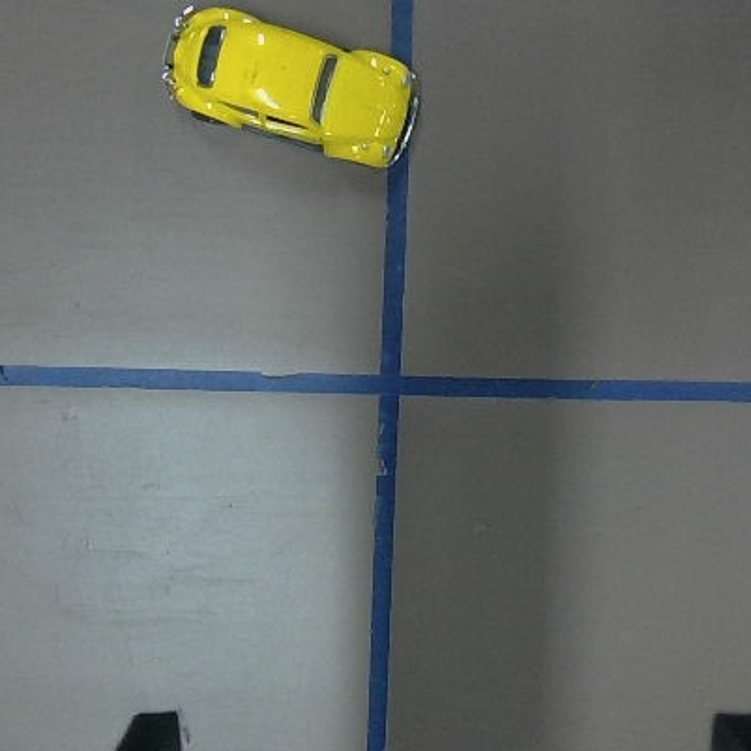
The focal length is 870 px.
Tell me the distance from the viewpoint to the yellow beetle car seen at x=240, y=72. 38.0 cm, roughly.
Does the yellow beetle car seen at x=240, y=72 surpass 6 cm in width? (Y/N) N
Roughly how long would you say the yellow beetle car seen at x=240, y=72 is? Around 11.5 cm long.
